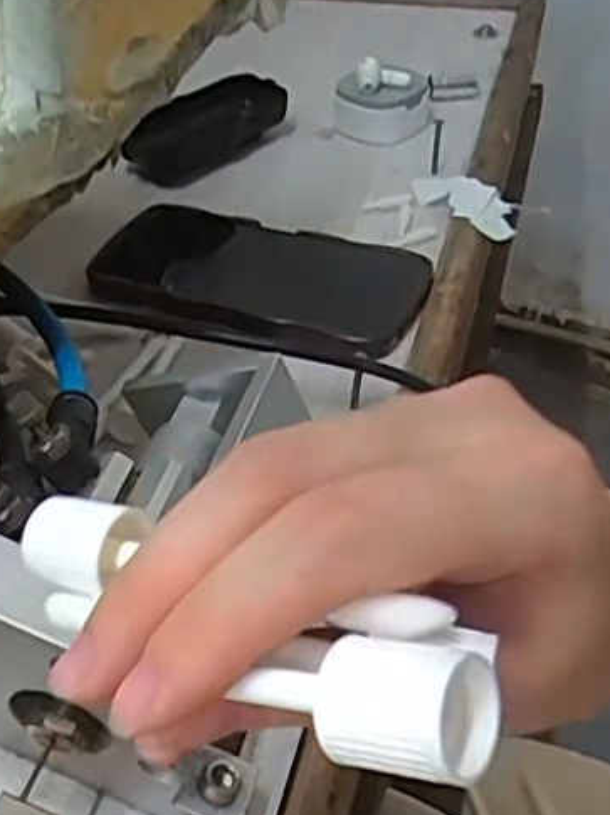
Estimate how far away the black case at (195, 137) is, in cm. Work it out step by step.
Edges: (129, 164), (287, 90)
Physical size across the line of sight ≈ 11.0 cm
Size in the image = √((287 - 129)² + (164 - 90)²) = 174 px
Focal length ≈ 960 px
Depth = focal length · physical size / size in the image = 960 · 11.0 / 174 = 60.7 cm
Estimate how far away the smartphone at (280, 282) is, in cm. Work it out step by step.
Edges: (100, 249), (421, 311)
Physical size across the line of sight ≈ 16.7 cm
Size in the image = √((421 - 100)² + (311 - 249)²) = 327 px
Depth = focal length · physical size / size in the image = 960 · 16.7 / 327 = 49.0 cm
